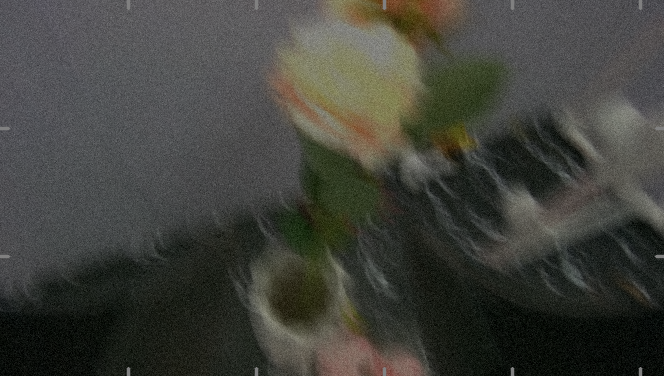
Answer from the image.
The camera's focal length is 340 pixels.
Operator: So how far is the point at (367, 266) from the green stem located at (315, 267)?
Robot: 10.8 inches
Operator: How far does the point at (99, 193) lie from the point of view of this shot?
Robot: 14.7 inches
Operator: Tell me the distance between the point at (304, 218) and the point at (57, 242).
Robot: 14.6 inches
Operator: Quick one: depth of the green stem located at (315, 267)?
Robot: 9.8 inches
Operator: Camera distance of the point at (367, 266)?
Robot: 20.0 inches
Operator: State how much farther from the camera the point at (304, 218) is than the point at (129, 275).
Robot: 5.1 inches
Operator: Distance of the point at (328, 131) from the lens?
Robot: 5.7 inches
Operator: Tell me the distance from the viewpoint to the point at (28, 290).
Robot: 17.4 inches
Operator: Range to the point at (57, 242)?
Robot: 16.1 inches
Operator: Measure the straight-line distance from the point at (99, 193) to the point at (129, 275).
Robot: 13.7 inches
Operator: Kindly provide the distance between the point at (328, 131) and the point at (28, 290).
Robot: 20.3 inches
